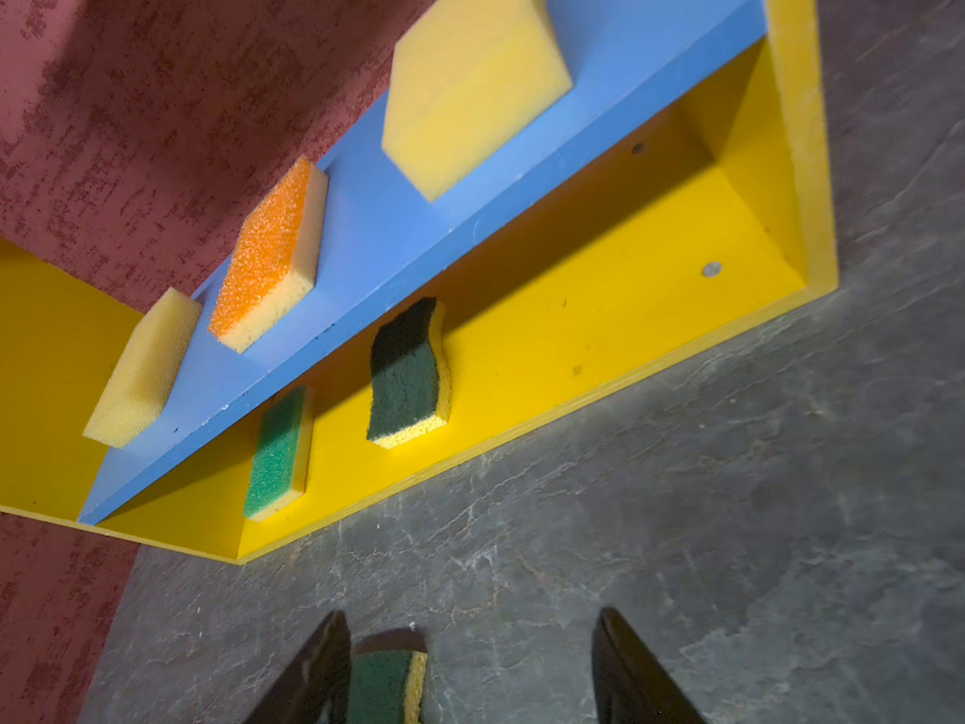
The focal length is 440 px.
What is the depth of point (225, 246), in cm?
59.7
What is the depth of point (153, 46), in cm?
41.9
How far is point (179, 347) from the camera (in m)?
0.35
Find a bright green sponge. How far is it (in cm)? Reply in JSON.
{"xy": [281, 463], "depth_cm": 41.1}
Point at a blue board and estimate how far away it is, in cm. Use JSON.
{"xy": [641, 51], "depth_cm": 14.6}
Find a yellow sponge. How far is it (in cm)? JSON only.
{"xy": [478, 61], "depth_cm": 15.6}
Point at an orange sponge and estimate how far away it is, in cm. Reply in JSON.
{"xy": [271, 273], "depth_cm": 23.2}
